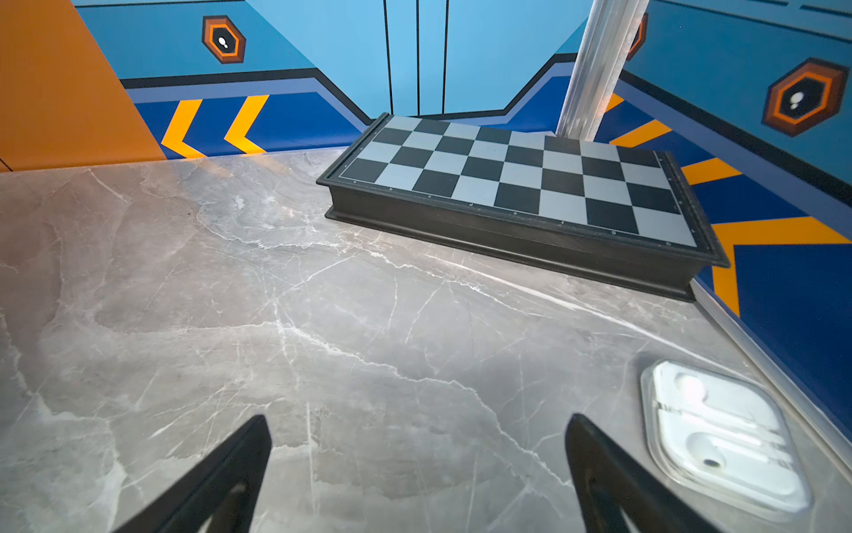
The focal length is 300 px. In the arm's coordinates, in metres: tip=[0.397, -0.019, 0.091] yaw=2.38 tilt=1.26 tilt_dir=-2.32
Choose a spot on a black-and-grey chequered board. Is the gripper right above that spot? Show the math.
Black-and-grey chequered board: at (517, 185)
Where the gripper would land: (421, 490)
Offset right in the image ≈ 0.086 m
Offset up in the image ≈ 0.204 m
Image right, in the arm's axes = (cos(yaw), sin(yaw)) = (cos(2.38), sin(2.38)) = (-0.724, 0.690)
Image up, in the arm's axes = (-sin(yaw), cos(yaw)) = (-0.690, -0.724)
Move = offset right × image right + offset up × image up = 0.086 × (-0.724, 0.690) + 0.204 × (-0.690, -0.724) = (-0.203, -0.088) m
New position = tip + move = (0.397, -0.019) + (-0.203, -0.088) = (0.194, -0.107) m
Distance to move = √((-0.203)² + (-0.088)²) = 0.221 m
Lined up (within 0.02 m)? 0.221 ≥ 0.02, so no
